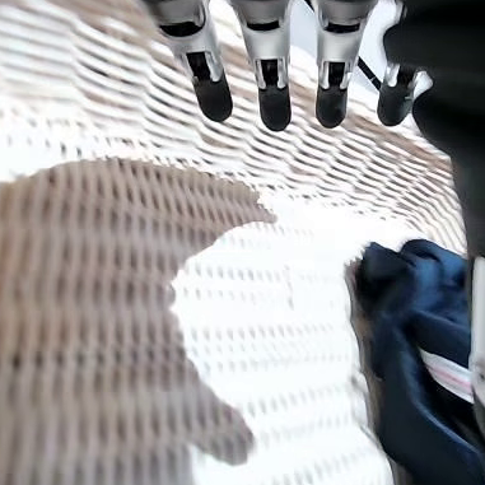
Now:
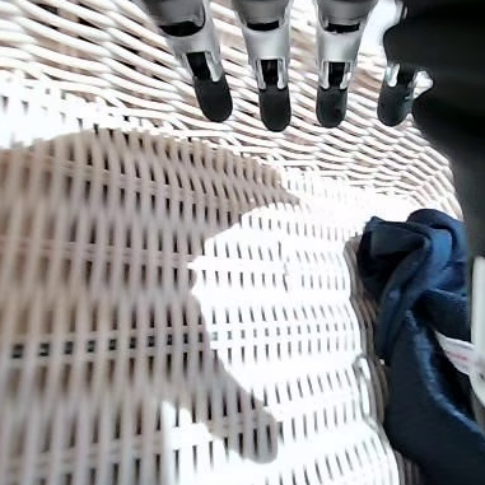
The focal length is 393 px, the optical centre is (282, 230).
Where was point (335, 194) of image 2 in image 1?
[334, 219]
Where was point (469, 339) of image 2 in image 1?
[451, 356]
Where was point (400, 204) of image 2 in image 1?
[397, 229]
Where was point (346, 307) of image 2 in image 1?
[345, 326]
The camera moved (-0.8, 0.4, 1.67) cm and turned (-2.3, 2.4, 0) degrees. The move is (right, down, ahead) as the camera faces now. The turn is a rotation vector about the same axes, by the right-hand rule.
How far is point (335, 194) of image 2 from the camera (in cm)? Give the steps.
Same point in image 1: (334, 219)
Lens distortion: small
Without the rotation = (334, 219) rotated by (2.3, -2.4, 0) degrees = (317, 203)
Parallax in x = 317 − 335 = -18 px
Pixels from centre = 317 − 282 = 35 px
Depth = (focal length × move right − pixels from centre × move ahead) / parallax = (393 × (-0.8) − 35 × 1.67) / (-18) = (-314.4 − 58.45) / (-18) = -372.85 / (-18) = 20.7 cm
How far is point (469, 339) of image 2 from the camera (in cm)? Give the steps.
Same point in image 1: (451, 356)
Lens distortion: small
Without the rotation = (451, 356) rotated by (2.3, -2.4, 0) degrees = (430, 337)
Parallax in x = 430 − 469 = -39 px
Pixels from centre = 430 − 282 = 148 px
Depth = (focal length × move right − pixels from centre × move ahead) / parallax = (393 × (-0.8) − 148 × 1.67) / (-39) = (-314.4 − 247.16) / (-39) = -561.56 / (-39) = 14.4 cm
